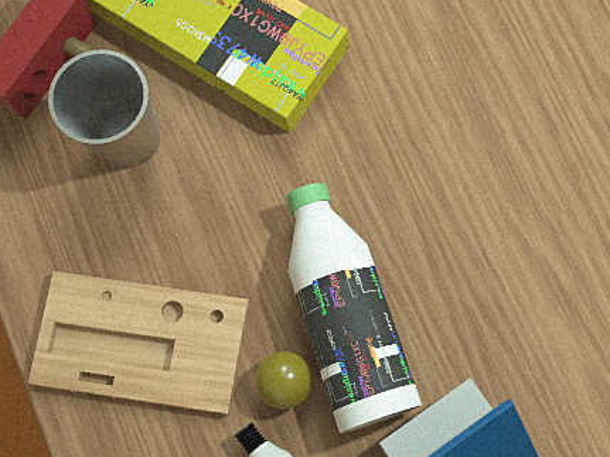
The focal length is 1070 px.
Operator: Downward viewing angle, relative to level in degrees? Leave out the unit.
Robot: 77
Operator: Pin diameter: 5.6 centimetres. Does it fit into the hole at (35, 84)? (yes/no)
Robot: no
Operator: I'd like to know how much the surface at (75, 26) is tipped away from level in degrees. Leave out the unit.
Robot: 90
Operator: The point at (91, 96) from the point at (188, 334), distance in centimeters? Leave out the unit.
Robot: 18.6
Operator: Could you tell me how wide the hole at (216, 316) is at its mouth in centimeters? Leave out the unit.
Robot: 1.0
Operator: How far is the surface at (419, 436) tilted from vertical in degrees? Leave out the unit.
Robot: 90
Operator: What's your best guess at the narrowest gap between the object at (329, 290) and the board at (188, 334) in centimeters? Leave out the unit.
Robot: 3.7
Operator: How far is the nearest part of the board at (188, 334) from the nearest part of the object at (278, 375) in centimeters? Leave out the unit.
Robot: 1.7
